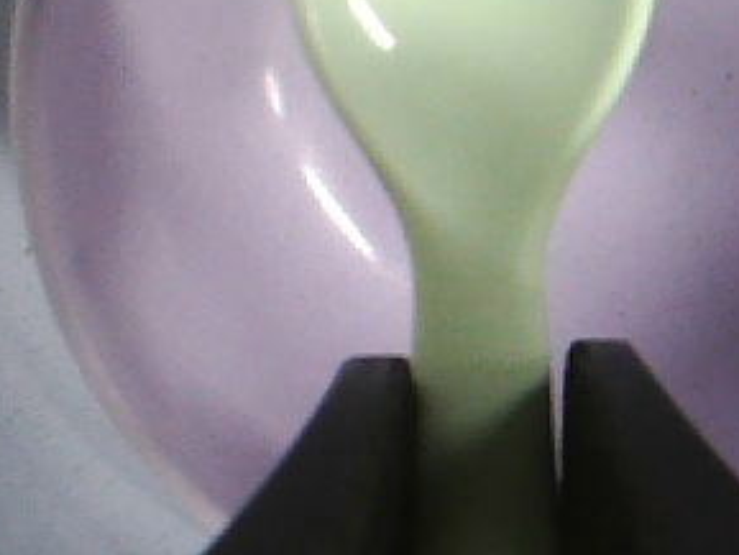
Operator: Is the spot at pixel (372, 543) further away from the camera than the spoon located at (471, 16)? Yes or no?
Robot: no
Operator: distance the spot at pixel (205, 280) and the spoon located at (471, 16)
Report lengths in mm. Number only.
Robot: 66
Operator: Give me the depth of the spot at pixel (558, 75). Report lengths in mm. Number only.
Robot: 125
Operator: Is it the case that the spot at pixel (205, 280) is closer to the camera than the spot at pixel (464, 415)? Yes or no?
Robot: no
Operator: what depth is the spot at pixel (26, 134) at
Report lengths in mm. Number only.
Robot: 154
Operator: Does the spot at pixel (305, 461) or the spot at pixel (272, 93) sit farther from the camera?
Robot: spot at pixel (272, 93)
